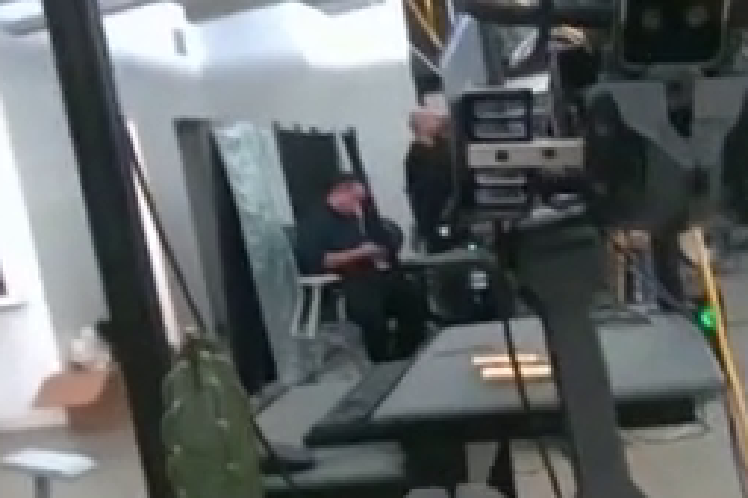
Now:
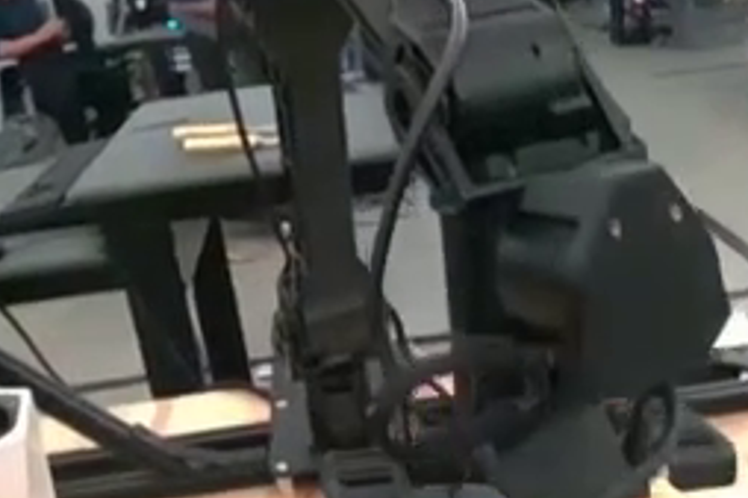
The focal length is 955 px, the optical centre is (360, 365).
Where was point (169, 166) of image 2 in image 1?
[466, 393]
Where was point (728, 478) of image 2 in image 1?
out of view
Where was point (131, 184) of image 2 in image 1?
[431, 408]
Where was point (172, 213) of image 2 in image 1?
[467, 437]
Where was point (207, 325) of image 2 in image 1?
out of view
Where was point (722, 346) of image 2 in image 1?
out of view
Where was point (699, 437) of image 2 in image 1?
out of view
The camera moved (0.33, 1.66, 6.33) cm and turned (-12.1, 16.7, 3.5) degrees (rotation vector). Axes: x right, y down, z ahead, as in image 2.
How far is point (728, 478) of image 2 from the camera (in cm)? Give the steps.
In image 1: out of view, so can't triangulate
Depth by eye ≈ 42.0 cm
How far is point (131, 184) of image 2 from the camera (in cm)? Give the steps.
In image 1: (431, 408)
Lens distortion: small
Corrected for the turn = (431, 408) rotated by (12.1, -16.7, -3.5) degrees = (144, 206)
Disparity in y = 206 - 184 = 22 px
Pixels from centre = 206 - 365 = -159 px
Depth = (focal length · move down - pixels from centre · move ahead) / disparity = (955 · 1.66 - (-159) · 6.33) / 22 = (1585.3 - (-1006.47)) / 22 = 2591.77 / 22 = 117.8 cm
